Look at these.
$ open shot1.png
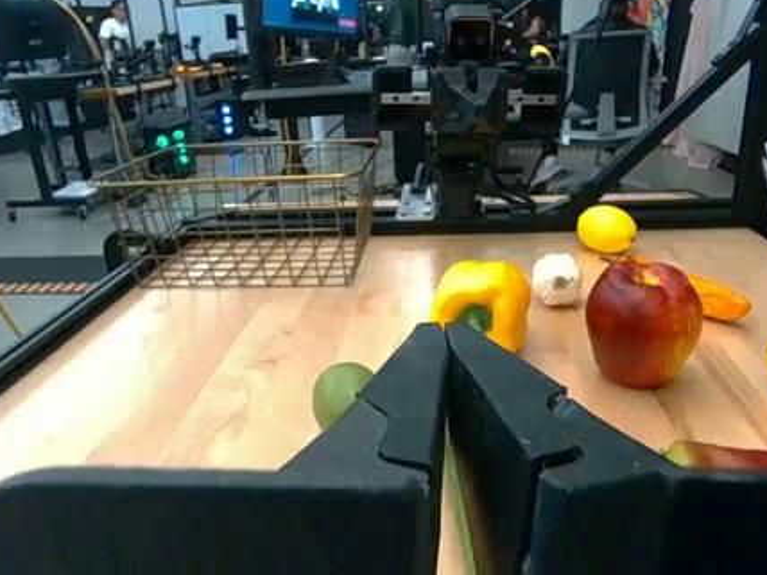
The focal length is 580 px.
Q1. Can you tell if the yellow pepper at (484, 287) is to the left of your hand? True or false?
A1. False.

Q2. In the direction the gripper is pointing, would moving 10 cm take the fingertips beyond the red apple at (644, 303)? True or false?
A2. False.

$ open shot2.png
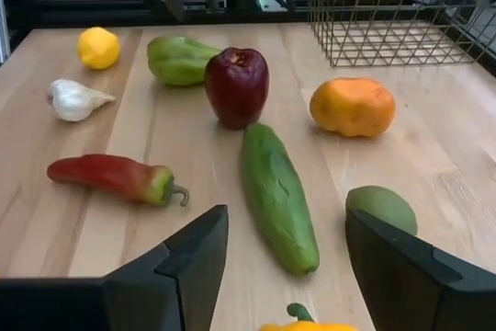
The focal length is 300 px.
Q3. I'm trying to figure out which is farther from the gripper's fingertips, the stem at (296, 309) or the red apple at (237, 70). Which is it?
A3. The red apple.

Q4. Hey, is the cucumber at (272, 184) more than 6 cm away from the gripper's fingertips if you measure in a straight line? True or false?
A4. True.

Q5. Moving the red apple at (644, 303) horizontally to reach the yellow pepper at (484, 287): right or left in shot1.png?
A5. Left.

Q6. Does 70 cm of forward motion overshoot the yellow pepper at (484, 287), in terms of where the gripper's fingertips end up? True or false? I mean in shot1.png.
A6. True.

